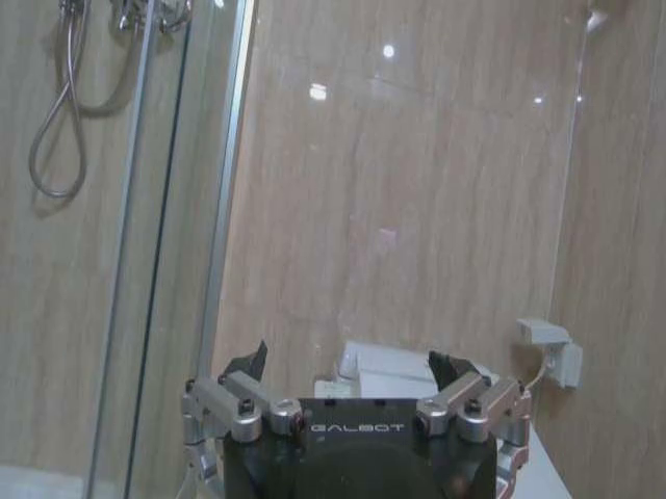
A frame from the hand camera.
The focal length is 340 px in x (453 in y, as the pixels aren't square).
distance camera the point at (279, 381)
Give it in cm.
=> Somewhere near 98.1 cm.
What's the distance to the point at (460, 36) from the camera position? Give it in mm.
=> The point at (460, 36) sits about 1042 mm away.
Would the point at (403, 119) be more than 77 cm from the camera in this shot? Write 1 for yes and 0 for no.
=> 1
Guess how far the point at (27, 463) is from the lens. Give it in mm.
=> Approximately 900 mm.
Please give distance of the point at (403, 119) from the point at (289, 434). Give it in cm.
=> It comes to 100.7 cm.
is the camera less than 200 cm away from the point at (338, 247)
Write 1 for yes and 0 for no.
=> 1
